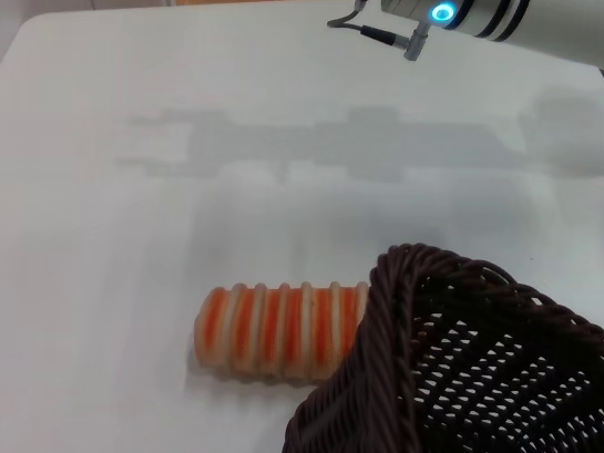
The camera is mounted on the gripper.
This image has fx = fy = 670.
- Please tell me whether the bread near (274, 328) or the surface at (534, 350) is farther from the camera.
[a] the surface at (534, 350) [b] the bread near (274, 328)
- [b]
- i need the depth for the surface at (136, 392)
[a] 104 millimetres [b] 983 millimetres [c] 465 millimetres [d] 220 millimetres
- [c]
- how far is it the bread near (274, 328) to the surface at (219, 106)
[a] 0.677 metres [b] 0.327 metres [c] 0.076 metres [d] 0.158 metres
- [b]
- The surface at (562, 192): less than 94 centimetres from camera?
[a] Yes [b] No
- [a]
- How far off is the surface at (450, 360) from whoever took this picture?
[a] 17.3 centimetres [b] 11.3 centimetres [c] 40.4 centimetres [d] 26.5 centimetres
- [c]
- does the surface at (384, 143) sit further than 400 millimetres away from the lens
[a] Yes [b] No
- [a]
